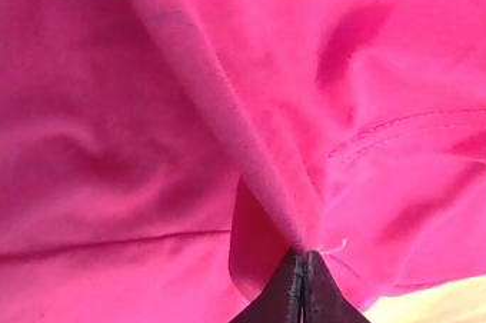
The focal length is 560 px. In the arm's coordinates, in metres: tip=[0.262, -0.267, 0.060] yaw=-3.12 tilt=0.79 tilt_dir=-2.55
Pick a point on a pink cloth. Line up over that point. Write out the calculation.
Pink cloth: at (139, 67)
Going straight down, the gripper lands at: (252, 232)
Error right in the image ~ -0.020 m
Error up in the image ~ 0.048 m
Image right, in the arm's axes = (cos(yaw), sin(yaw)) = (cos(-3.12), sin(-3.12)) = (-1.000, -0.022)
Image up, in the arm's axes = (-sin(yaw), cos(yaw)) = (0.022, -1.000)
Move = error right * image right + error up * image up = -0.020 * (-1.000, -0.022) + 0.048 * (0.022, -1.000) = (0.021, -0.048) m
Goal = tip + move = (0.262, -0.267) + (0.021, -0.048) = (0.283, -0.315) m
Distance to move = sqrt(0.021**2 + (-0.048)**2) = 0.052 m
Lined up before the move (within 0.02 m)? 0.052 >= 0.02, so no
